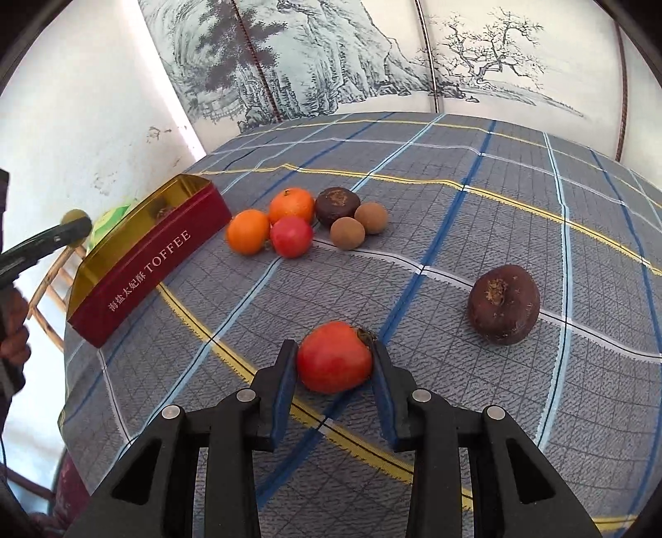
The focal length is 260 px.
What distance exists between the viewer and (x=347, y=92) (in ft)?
1.803

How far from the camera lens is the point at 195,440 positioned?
0.062m

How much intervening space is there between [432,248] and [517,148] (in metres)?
0.261

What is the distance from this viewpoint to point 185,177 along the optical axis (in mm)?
323

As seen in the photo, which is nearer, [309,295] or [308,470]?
[308,470]

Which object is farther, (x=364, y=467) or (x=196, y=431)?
(x=364, y=467)

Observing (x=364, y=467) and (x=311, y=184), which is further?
(x=311, y=184)

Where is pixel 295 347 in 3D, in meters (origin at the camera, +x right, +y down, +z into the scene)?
(-0.016, 0.030, 0.112)

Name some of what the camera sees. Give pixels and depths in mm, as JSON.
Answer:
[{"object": "red tomato", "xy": [334, 356], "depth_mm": 103}, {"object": "dark brown fruit", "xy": [504, 304], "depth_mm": 100}, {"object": "plaid cloth", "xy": [476, 199], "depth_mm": 191}]

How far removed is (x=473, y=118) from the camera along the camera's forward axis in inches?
13.87

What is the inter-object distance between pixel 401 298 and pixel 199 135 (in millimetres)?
1170

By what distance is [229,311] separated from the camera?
174 millimetres

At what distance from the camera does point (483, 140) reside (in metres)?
0.275

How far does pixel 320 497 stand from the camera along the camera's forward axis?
85 mm

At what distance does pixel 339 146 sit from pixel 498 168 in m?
0.225

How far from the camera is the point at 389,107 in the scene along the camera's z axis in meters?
0.540

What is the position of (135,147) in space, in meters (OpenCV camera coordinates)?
(-0.841, -0.573, 0.738)

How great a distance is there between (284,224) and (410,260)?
9.3cm
